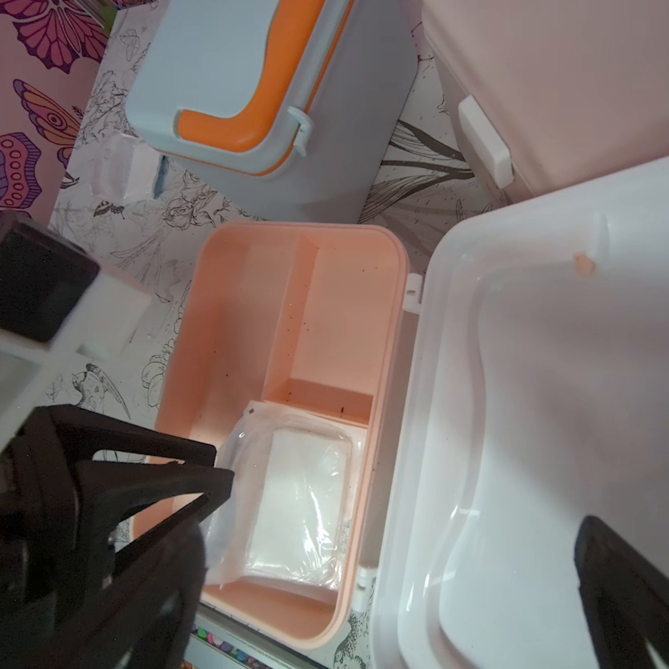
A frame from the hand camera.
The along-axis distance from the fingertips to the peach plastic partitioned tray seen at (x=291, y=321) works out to 0.16 meters.
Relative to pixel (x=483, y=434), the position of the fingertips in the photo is lower.
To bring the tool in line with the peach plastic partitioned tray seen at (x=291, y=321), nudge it left.
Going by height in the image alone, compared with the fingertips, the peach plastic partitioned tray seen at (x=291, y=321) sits higher.
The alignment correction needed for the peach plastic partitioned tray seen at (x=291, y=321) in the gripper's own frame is 0.07 meters to the left and 0.02 meters down.
